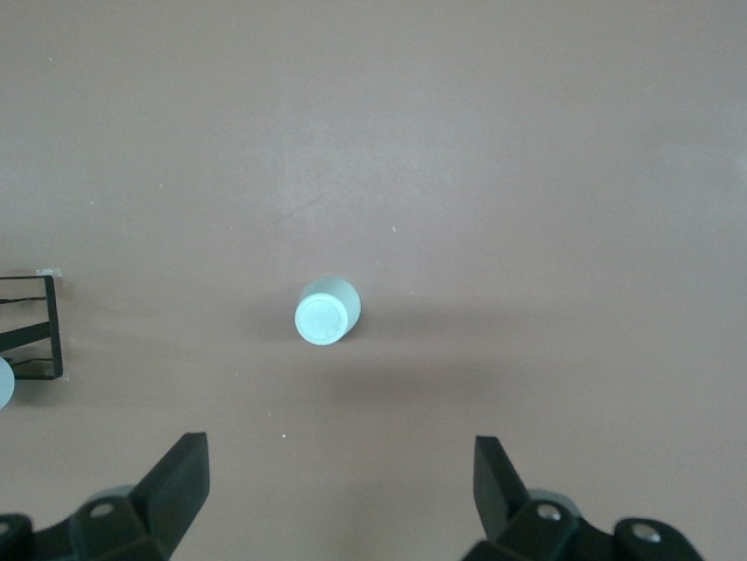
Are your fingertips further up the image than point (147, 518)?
Yes

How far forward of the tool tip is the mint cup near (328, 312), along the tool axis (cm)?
31.1 centimetres

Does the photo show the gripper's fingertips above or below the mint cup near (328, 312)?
Below

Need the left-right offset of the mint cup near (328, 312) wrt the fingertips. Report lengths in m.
Left 0.036 metres

